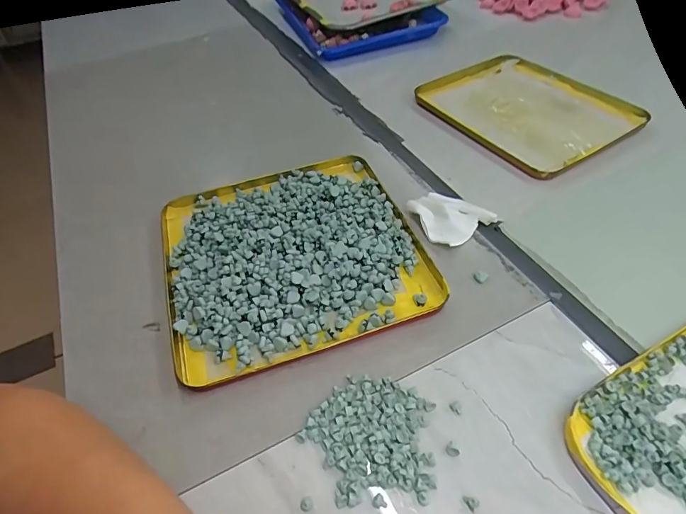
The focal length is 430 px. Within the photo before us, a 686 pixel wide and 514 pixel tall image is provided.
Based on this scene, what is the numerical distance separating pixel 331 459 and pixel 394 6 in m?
0.750

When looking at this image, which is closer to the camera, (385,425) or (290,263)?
(385,425)

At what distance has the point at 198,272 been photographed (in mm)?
409

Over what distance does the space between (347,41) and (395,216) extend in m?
0.431

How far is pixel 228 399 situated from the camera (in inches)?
13.36

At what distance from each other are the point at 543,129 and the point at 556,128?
0.63 inches

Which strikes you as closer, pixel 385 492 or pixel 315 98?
pixel 385 492

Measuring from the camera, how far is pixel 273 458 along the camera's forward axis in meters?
0.305

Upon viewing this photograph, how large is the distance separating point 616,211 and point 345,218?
32.3cm

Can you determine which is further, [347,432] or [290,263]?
[290,263]

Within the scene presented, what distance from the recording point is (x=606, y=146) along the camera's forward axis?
1.694 feet

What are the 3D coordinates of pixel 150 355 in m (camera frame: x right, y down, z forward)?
(-0.167, 0.086, 0.372)

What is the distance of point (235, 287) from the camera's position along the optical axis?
38.0 centimetres

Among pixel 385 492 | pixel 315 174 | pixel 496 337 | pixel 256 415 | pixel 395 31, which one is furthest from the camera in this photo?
pixel 395 31

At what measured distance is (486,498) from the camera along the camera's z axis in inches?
10.97

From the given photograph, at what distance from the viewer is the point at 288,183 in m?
0.491

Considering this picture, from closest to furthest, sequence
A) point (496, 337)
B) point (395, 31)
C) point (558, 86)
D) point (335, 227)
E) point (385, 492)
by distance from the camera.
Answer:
1. point (385, 492)
2. point (496, 337)
3. point (335, 227)
4. point (558, 86)
5. point (395, 31)

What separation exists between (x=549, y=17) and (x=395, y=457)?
845 mm

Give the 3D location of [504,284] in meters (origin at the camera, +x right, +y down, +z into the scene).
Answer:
(0.150, 0.025, 0.396)

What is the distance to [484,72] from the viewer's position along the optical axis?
0.663 metres

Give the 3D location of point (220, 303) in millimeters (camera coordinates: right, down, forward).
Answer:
(-108, 41, 375)

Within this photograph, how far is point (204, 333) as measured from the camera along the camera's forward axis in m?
0.367

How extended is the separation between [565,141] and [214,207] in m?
0.430
